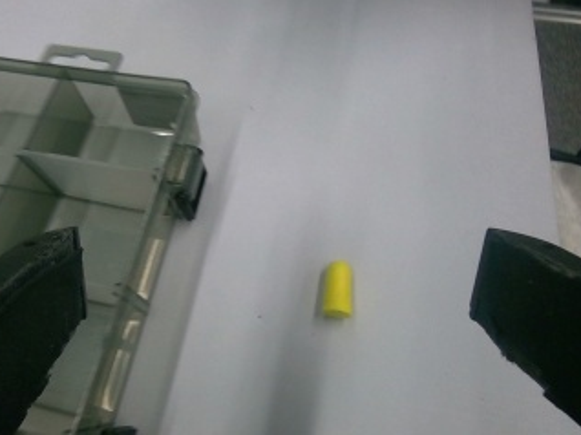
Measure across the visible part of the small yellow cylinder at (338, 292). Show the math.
Real size: about 2.4 cm
Endpoints: (338, 262), (338, 317)
Apparent size = 317 - 262 = 55 px
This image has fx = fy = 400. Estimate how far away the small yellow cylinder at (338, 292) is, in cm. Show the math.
Distance from the camera = focal length * real size / apparent size = 400 * 2.4 / 55 = 17.5 cm
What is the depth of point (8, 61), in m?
0.20
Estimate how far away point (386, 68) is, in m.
0.23
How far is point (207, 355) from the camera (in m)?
0.17
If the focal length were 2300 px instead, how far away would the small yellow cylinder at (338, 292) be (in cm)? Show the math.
Distance from the camera = focal length * real size / apparent size = 2300 * 2.4 / 55 = 100.4 cm
